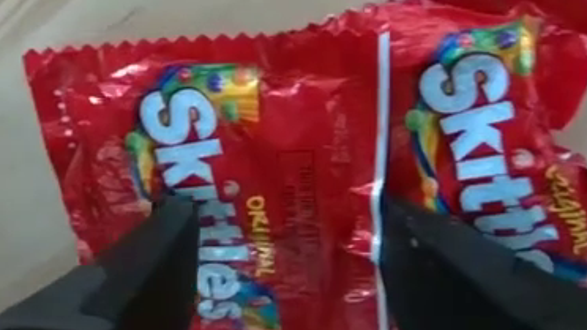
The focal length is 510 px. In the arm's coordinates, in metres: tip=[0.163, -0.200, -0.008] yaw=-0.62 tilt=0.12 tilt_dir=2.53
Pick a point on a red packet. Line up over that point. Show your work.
Red packet: at (229, 120)
Going straight down, the gripper lands at: (289, 213)
Offset right in the picture: about -0.011 m
Offset up in the picture: about 0.025 m
Picture right, in the arm's axes = (cos(yaw), sin(yaw)) = (cos(-0.62), sin(-0.62)) = (0.814, -0.581)
Picture up, in the arm's axes = (-sin(yaw), cos(yaw)) = (0.581, 0.814)
Move = offset right * picture right + offset up * picture up = -0.011 * (0.814, -0.581) + 0.025 * (0.581, 0.814) = (0.006, 0.027) m
New position = tip + move = (0.163, -0.200) + (0.006, 0.027) = (0.169, -0.173) m
Distance to move = sqrt(0.006^2 + 0.027^2) = 0.028 m
Lined up already (within 0.02 m)? 0.028 >= 0.02, so no
